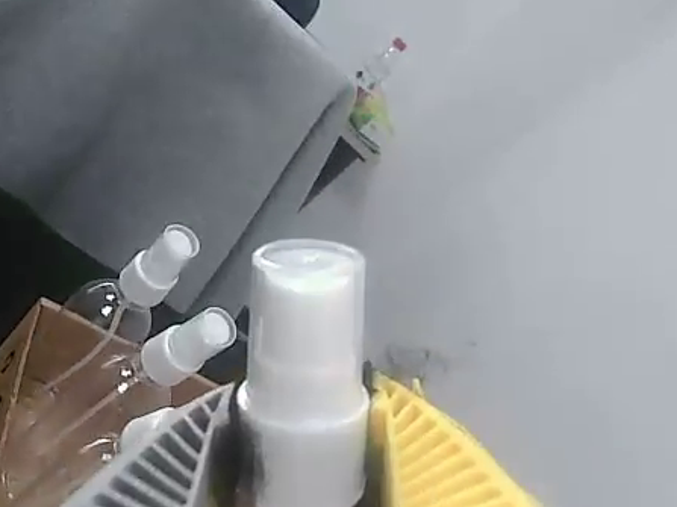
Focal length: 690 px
In this image, the depth of the spot at (34, 35) is roughly 599 mm.
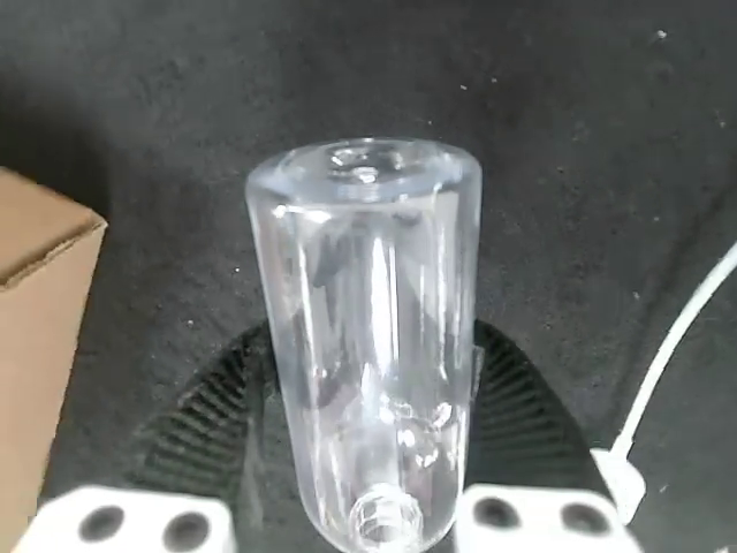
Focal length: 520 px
In this image, the depth of the spot at (63, 466) is roughly 218 mm.
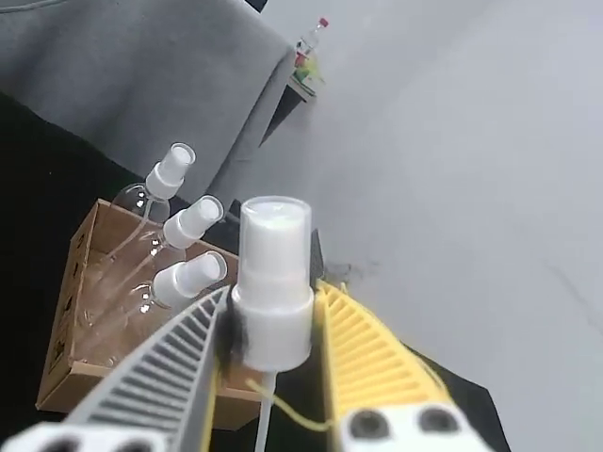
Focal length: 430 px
In this image, the depth of the spot at (78, 24) is roughly 556 mm.
